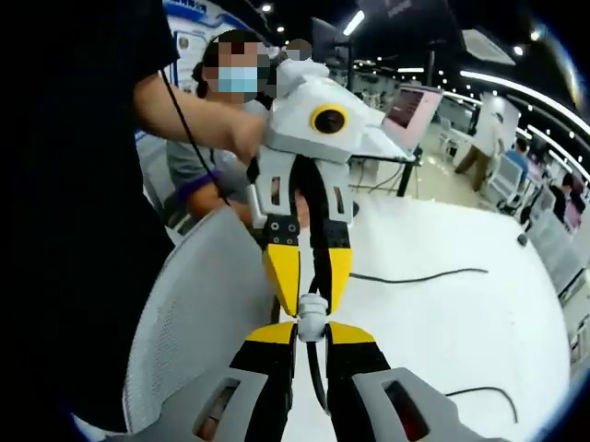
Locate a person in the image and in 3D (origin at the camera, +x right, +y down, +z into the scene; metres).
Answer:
(198, 139), at (-0.147, -0.125, 0.223)

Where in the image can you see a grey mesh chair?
[198,314]

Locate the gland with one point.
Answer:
(313, 318)

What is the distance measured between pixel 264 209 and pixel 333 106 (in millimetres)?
85

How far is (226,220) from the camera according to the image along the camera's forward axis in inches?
11.33

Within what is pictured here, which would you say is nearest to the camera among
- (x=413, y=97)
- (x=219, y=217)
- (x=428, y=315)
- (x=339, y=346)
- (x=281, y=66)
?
(x=339, y=346)

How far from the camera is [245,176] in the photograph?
57.9 cm

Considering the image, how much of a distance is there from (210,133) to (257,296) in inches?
11.15

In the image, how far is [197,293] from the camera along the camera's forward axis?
0.742ft

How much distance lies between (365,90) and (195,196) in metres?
5.490

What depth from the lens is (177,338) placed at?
17.9 centimetres

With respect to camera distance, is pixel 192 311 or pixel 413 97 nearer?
pixel 192 311

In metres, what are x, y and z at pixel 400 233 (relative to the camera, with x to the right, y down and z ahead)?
(0.256, 0.012, 0.474)

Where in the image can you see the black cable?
[315, 373]

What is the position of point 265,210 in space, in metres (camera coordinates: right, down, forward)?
(-0.026, -0.012, 0.129)

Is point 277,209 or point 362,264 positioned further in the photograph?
point 362,264

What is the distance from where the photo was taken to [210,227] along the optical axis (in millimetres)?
259

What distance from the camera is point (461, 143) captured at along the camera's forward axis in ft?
8.595

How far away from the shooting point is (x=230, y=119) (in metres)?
0.203

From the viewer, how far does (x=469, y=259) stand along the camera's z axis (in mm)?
409

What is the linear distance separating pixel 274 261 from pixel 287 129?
0.093m
